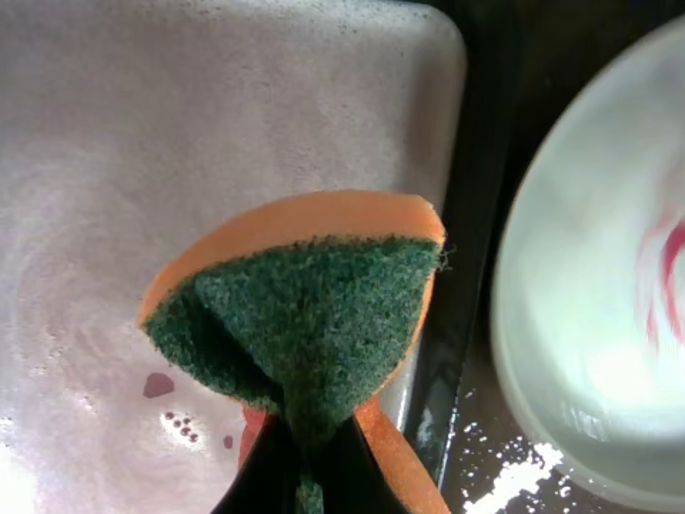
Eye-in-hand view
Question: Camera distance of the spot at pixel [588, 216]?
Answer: Approx. 18.4 cm.

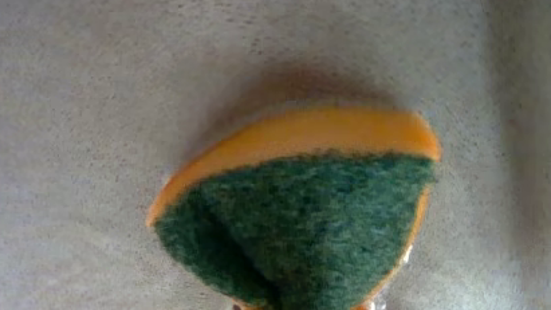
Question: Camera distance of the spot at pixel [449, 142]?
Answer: Approx. 9.4 cm.

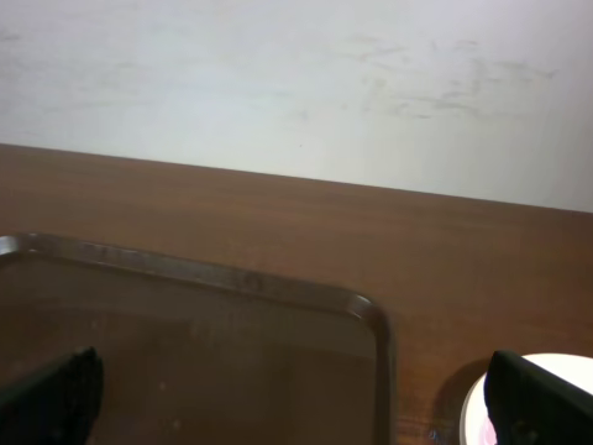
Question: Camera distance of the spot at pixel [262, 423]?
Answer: Approx. 26.5 cm.

